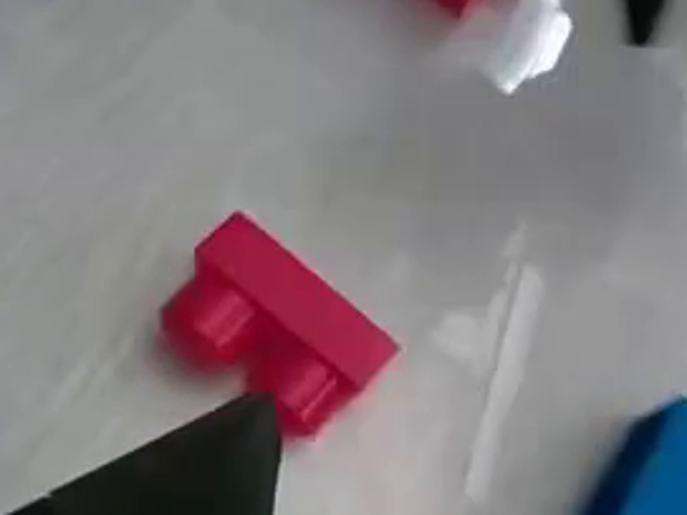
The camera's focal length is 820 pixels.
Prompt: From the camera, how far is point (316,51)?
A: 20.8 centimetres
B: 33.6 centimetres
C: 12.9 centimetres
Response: B

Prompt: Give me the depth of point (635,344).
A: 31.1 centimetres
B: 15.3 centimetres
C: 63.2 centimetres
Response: A

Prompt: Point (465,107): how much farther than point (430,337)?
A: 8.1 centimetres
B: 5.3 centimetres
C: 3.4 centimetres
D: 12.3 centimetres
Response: B

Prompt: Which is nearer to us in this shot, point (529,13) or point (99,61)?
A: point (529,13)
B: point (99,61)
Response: B

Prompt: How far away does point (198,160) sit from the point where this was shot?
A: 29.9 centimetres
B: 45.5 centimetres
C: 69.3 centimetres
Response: A

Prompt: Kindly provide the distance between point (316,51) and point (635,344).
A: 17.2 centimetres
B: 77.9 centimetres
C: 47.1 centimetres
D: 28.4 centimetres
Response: A

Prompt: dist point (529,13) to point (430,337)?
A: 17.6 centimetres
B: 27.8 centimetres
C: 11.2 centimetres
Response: A

